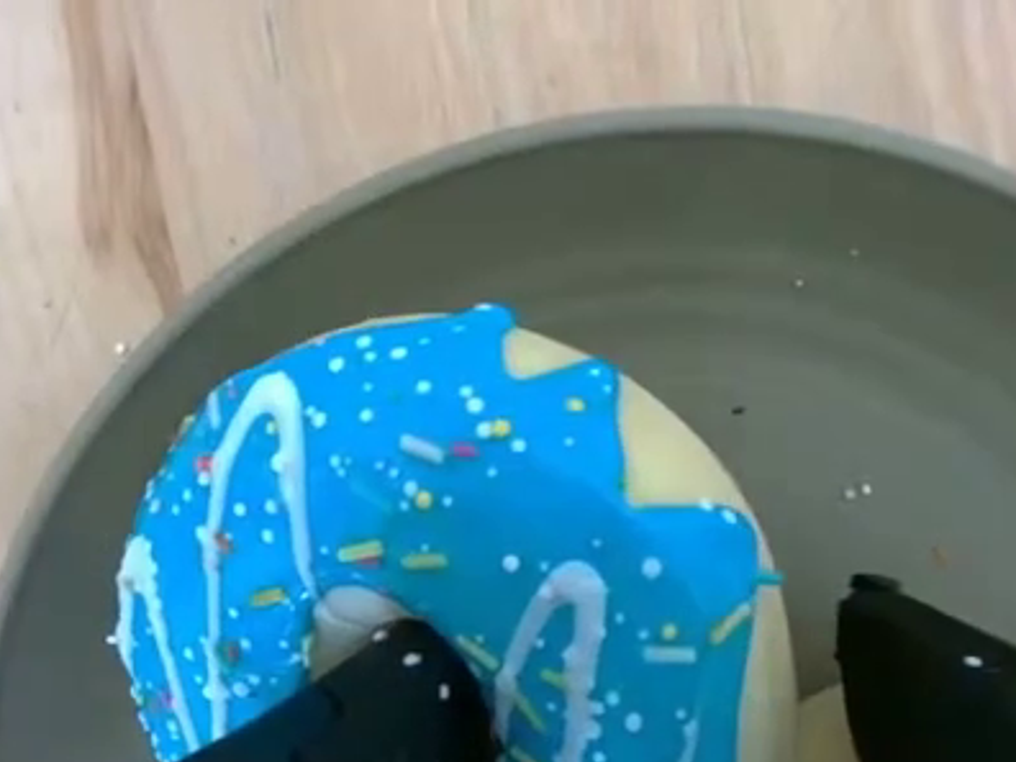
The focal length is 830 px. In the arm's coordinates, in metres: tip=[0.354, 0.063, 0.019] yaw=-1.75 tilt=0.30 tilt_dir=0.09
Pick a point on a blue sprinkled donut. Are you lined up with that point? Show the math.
Blue sprinkled donut: pixel (468, 604)
Where the gripper would land: (666, 607)
Offset right in the picture ~ -0.020 m
Offset up in the picture ~ 0.006 m
Picture right, in the arm's axes = (cos(yaw), sin(yaw)) = (cos(-1.75), sin(-1.75)) = (-0.178, -0.984)
Picture up, in the arm's axes = (-sin(yaw), cos(yaw)) = (0.984, -0.178)
Move = offset right * picture right + offset up * picture up = -0.020 * (-0.178, -0.984) + 0.006 * (0.984, -0.178) = (0.009, 0.019) m
Target = tip + move = (0.354, 0.063) + (0.009, 0.019) = (0.363, 0.082) m
Distance to move = sqrt(0.009**2 + 0.019**2) = 0.021 m
Lined up (within 0.02 m)? 0.021 >= 0.02, so no
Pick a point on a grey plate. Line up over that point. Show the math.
Grey plate: pixel (994, 334)
Where the gripper would land: (666, 607)
Offset right in the picture ~ 0.046 m
Offset up in the picture ~ 0.037 m
Picture right, in the arm's axes = (cos(yaw), sin(yaw)) = (cos(-1.75), sin(-1.75)) = (-0.178, -0.984)
Picture up, in the arm's axes = (-sin(yaw), cos(yaw)) = (0.984, -0.178)
Move = offset right * picture right + offset up * picture up = 0.046 * (-0.178, -0.984) + 0.037 * (0.984, -0.178) = (0.028, -0.052) m
Target = tip + move = (0.354, 0.063) + (0.028, -0.052) = (0.382, 0.011) m
Distance to move = sqrt(0.028**2 + (-0.052)**2) = 0.059 m
Lined up to begin with (within 0.02 m)? 0.059 >= 0.02, so no
